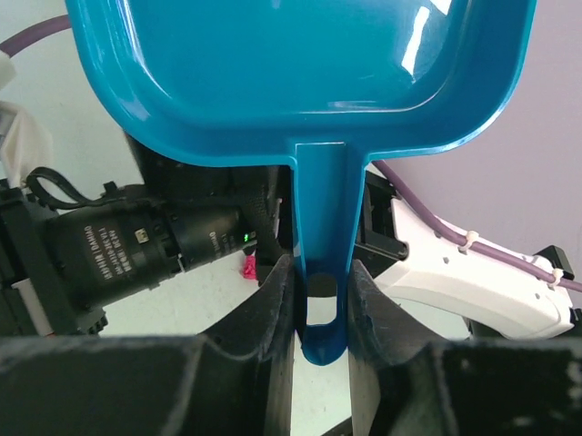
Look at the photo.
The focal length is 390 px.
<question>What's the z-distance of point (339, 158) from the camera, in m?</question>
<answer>Point (339, 158) appears at a camera distance of 0.114m.</answer>
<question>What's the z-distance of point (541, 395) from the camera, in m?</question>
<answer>Point (541, 395) appears at a camera distance of 0.029m.</answer>
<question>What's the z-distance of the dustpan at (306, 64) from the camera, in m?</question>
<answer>The dustpan at (306, 64) appears at a camera distance of 0.118m.</answer>
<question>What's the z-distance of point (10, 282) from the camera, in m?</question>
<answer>Point (10, 282) appears at a camera distance of 0.198m.</answer>
